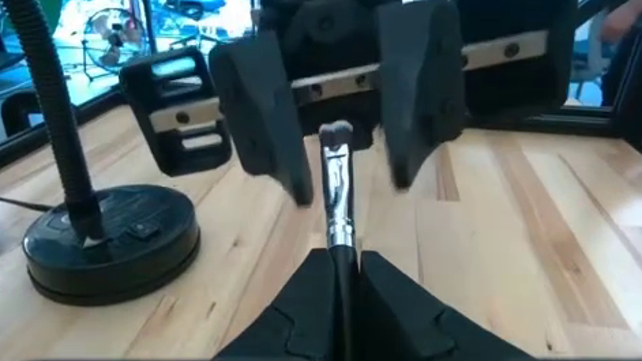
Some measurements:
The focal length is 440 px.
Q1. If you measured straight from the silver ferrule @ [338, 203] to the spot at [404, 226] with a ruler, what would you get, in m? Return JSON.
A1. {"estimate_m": 0.290}

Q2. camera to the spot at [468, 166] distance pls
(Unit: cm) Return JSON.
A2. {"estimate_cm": 50.5}

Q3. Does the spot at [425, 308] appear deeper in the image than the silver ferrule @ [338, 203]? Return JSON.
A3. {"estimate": false}

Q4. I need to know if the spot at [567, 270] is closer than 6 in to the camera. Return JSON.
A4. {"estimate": false}

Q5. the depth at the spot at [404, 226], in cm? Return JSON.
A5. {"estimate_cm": 39.1}

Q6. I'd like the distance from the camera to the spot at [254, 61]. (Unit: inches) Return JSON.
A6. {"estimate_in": 6.4}

